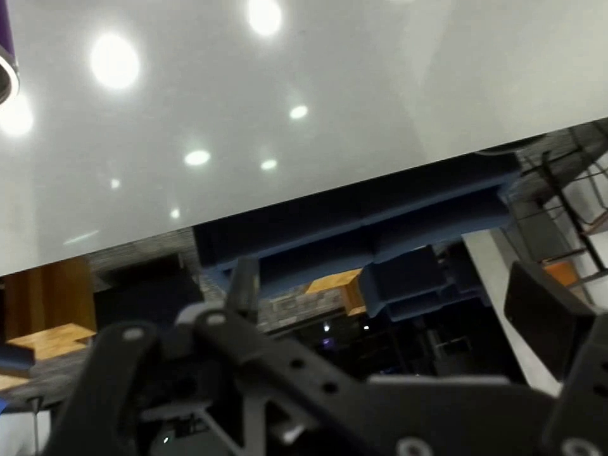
### i need the depth for the spot at pixel column 557, row 114
A. 0.5 m B. 1.0 m
B

### How far into the scene is the spot at pixel column 478, row 209, counting from the camera?
A. 2.2 m B. 8.5 m C. 1.1 m D. 4.4 m
A

### Check if the spot at pixel column 115, row 272 is closer to camera than the spot at pixel column 597, row 181.
A. Yes B. No
A

